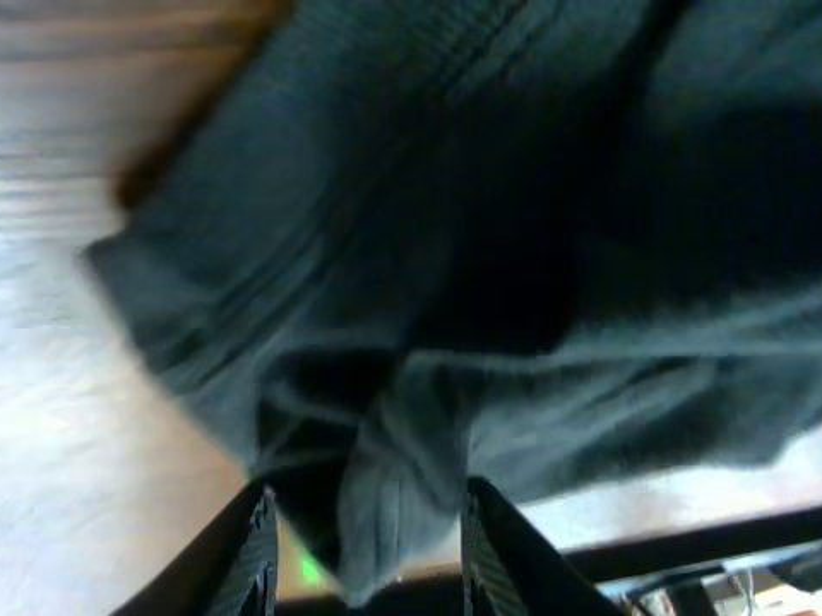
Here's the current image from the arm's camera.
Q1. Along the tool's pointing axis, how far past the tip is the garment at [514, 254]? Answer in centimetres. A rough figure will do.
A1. Something like 2 centimetres.

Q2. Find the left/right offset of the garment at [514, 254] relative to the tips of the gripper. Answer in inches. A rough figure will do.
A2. 1 inch to the right or so.

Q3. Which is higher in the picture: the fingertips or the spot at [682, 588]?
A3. In the picture, the fingertips appear higher than the spot at [682, 588].

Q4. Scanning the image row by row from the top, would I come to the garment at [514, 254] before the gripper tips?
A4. Yes.

